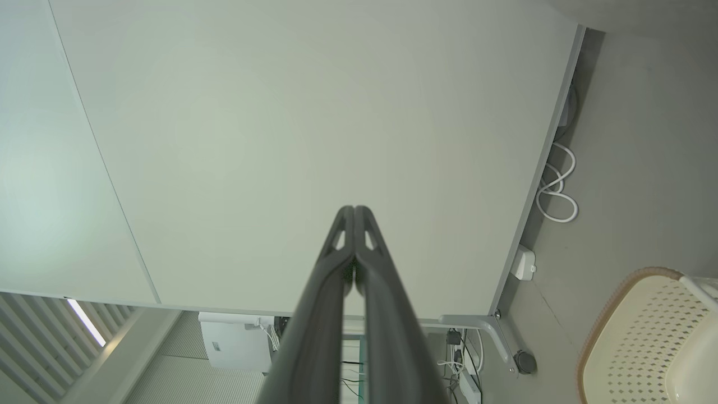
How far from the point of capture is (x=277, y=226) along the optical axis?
2.605ft

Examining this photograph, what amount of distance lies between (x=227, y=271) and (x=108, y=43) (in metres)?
0.67

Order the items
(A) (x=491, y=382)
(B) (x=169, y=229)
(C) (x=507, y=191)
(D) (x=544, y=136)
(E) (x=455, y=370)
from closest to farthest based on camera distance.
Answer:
(D) (x=544, y=136) → (C) (x=507, y=191) → (B) (x=169, y=229) → (A) (x=491, y=382) → (E) (x=455, y=370)

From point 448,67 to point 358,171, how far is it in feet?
1.03

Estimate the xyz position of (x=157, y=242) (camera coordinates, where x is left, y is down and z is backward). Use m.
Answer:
(0.620, 0.133, -0.836)

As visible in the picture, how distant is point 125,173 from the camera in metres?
0.72

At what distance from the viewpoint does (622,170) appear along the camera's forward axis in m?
0.53

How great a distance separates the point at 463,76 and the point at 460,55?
4.3 cm

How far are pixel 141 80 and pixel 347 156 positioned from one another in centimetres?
50.8

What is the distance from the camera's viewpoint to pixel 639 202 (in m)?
0.49

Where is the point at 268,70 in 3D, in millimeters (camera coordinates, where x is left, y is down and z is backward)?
(196, -286, -604)

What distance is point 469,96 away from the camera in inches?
24.32

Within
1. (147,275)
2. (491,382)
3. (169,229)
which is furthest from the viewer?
(491,382)

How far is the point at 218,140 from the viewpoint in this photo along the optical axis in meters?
0.68

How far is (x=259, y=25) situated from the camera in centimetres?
56.5

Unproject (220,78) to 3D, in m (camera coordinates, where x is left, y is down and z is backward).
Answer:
(0.309, -0.274, -0.613)

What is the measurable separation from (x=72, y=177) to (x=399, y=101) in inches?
36.34

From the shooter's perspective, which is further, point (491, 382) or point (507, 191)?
point (491, 382)

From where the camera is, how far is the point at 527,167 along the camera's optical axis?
69.0 cm

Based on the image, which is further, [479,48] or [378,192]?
[378,192]

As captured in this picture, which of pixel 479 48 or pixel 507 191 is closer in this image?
pixel 479 48

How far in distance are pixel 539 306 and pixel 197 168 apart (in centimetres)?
103.1

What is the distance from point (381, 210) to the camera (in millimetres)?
758
